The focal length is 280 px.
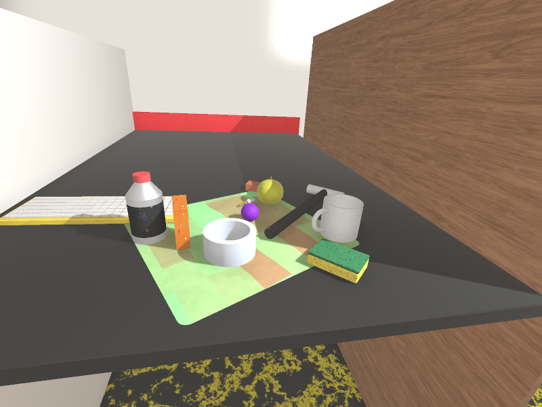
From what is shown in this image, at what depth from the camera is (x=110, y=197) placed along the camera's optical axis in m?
0.696

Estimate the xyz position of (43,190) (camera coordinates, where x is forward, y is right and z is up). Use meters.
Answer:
(0.760, -0.630, 0.037)

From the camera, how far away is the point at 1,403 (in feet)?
2.011

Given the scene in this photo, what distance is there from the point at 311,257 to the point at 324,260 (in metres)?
0.025

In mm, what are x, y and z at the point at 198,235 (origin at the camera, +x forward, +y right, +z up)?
(585, -154, -67)

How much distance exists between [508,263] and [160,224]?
0.716 metres

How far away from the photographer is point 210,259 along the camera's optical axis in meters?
0.495

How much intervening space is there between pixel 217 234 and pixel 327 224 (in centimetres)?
23.3

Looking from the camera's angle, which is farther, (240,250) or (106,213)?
(106,213)

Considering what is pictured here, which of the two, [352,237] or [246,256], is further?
[352,237]

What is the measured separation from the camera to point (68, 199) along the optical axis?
672 millimetres

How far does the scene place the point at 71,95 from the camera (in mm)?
946

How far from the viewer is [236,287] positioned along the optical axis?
0.443 metres

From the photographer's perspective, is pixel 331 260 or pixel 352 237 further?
pixel 352 237

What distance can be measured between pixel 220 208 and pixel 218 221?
17.1 cm

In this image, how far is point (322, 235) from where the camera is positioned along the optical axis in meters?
0.611

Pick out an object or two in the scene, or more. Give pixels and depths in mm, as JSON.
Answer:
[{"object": "bottle", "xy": [146, 210], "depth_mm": 515}, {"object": "hammer", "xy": [299, 210], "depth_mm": 670}, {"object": "ball", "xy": [249, 211], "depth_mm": 630}]

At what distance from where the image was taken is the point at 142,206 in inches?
20.07
